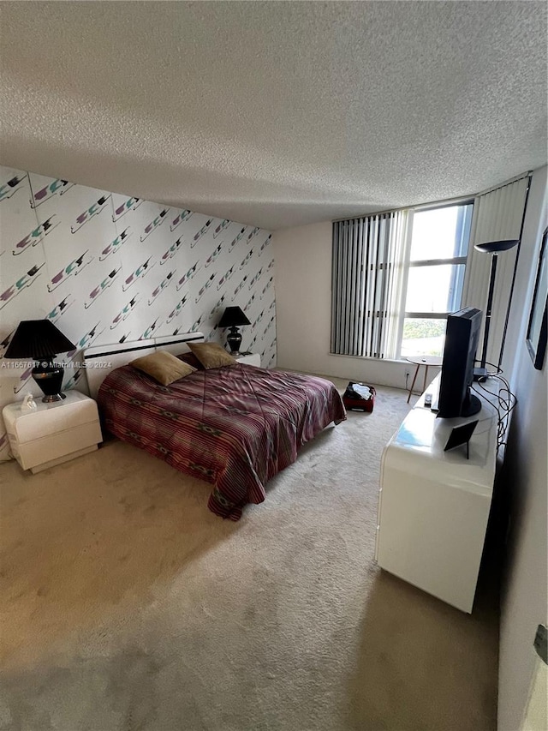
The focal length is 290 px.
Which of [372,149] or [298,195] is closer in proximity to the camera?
[372,149]

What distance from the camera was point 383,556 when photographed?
1.41 m

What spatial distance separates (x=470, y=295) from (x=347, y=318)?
1.56 metres

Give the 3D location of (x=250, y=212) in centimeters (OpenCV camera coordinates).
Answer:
(-30, -194, 374)

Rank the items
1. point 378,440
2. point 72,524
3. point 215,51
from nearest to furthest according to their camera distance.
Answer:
point 215,51, point 72,524, point 378,440

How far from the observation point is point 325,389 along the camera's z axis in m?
2.80

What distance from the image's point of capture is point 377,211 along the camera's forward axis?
3.80 metres

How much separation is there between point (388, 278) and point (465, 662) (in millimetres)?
3721

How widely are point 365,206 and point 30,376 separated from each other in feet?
13.1

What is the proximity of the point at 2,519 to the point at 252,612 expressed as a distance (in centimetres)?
172

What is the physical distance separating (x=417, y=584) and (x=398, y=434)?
67 centimetres

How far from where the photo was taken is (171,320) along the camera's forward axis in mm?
3678

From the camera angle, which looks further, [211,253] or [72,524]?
[211,253]

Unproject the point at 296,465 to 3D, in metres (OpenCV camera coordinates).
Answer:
(0.18, 0.81, 2.37)

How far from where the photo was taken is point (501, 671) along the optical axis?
1012 mm

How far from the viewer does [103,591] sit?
1.39m

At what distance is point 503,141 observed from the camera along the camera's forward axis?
202 centimetres

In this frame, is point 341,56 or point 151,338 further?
point 151,338

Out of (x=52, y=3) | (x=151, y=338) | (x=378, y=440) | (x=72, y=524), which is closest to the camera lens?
(x=52, y=3)

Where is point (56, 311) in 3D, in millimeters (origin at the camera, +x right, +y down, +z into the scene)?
(-2002, -498, 2707)

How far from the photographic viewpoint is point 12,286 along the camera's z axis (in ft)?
7.97

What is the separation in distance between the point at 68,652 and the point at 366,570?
51.8 inches

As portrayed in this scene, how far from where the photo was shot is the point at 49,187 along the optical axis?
8.38 feet
